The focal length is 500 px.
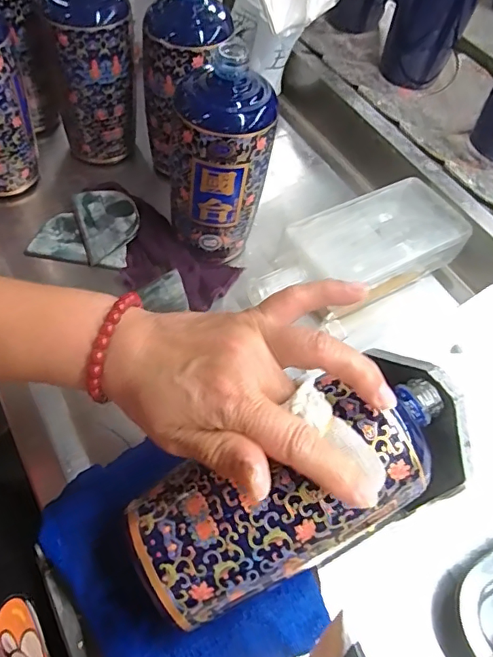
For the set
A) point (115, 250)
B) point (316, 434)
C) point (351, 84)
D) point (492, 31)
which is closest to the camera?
point (316, 434)

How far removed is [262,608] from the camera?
29.1 centimetres

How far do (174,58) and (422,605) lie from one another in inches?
18.93

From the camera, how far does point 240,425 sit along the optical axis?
22.6 centimetres

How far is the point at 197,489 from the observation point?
0.261m

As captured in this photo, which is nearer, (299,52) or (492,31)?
(299,52)

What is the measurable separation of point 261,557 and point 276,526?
0.057 ft

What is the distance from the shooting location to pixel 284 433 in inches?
8.79

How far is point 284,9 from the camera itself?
17.85 inches

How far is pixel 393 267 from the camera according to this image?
1.532 feet

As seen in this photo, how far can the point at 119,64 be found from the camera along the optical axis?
45.7 cm

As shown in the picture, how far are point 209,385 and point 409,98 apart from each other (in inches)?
22.07

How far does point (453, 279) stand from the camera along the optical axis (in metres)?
0.532

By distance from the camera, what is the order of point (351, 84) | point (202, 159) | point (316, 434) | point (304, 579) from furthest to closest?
point (351, 84), point (202, 159), point (304, 579), point (316, 434)

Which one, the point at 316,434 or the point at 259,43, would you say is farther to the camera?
the point at 259,43

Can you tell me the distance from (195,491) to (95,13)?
1.347 ft

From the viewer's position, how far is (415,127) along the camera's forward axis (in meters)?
0.603

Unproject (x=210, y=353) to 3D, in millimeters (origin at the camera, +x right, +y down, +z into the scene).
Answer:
(-18, 12, 238)

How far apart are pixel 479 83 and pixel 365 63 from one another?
0.494 feet

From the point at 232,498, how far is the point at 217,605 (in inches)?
2.18

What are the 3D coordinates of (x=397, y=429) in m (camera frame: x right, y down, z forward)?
(0.077, 0.052, 0.264)

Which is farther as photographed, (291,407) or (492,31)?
(492,31)

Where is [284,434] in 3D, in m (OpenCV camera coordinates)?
(0.016, 0.047, 0.223)
